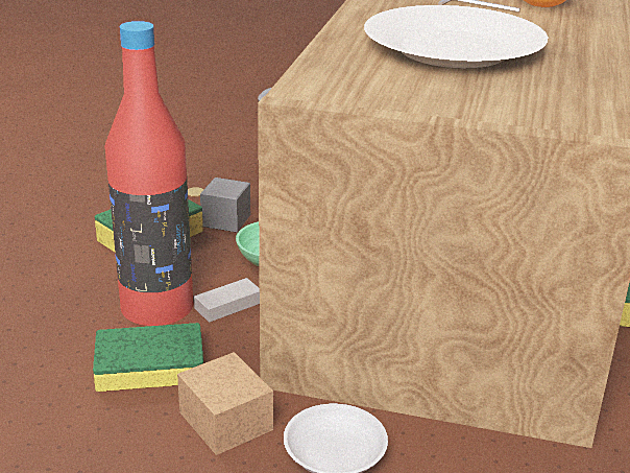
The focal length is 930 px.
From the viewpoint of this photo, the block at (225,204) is 43.6 inches away.
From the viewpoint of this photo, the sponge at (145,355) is 34.0 inches away.
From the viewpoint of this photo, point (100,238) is 42.8 inches away.
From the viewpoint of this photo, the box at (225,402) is 30.7 inches away.
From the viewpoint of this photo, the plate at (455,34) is 34.7 inches away.
